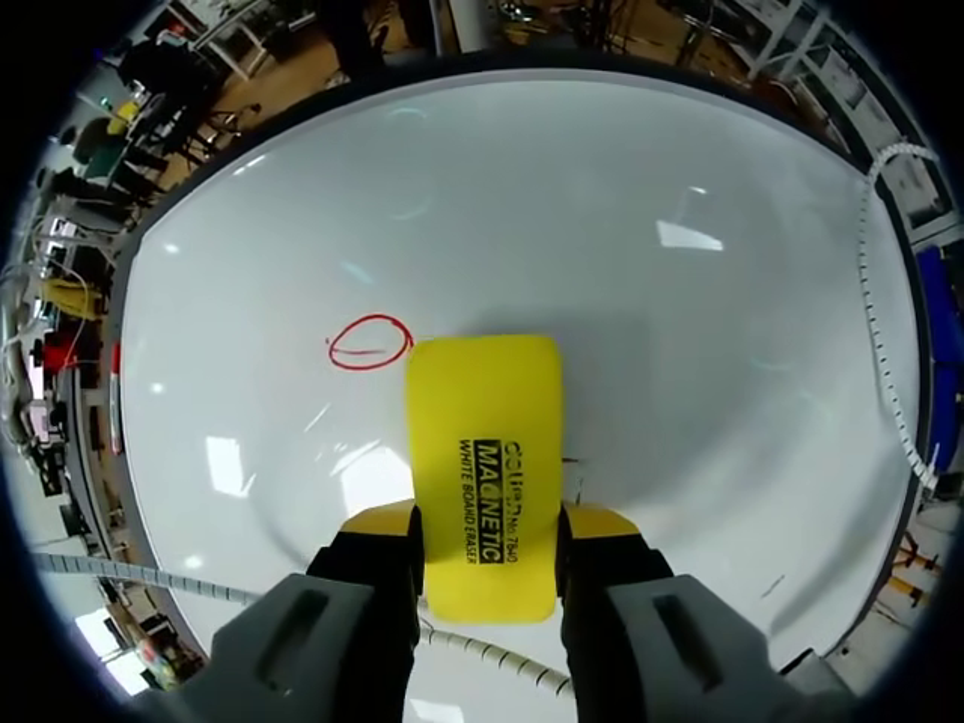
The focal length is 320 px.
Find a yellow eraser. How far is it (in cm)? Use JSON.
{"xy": [484, 398], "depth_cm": 8.9}
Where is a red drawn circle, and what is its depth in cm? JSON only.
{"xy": [372, 317], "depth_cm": 13.0}
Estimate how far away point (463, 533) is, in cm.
8.8
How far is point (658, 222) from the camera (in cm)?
11.9
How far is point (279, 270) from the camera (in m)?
0.138
